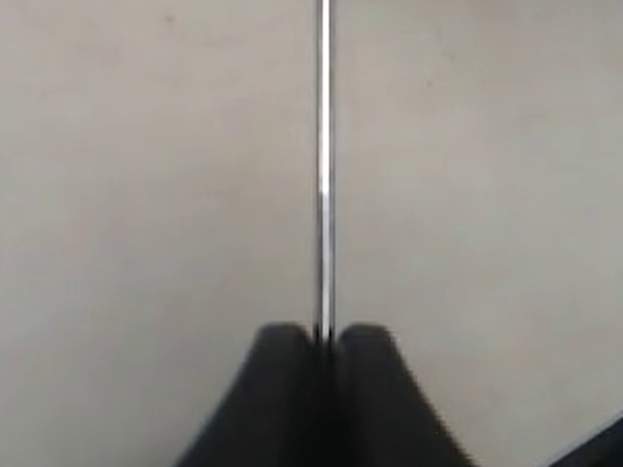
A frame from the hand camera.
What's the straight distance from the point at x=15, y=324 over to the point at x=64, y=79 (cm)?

about 4.9 centimetres

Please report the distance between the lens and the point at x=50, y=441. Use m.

about 0.195 metres

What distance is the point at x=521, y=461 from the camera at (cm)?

about 29.4 centimetres

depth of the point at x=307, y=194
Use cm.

about 24.6 centimetres

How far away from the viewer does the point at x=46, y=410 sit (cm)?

about 19.5 centimetres

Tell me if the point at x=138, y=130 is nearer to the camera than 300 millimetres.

yes

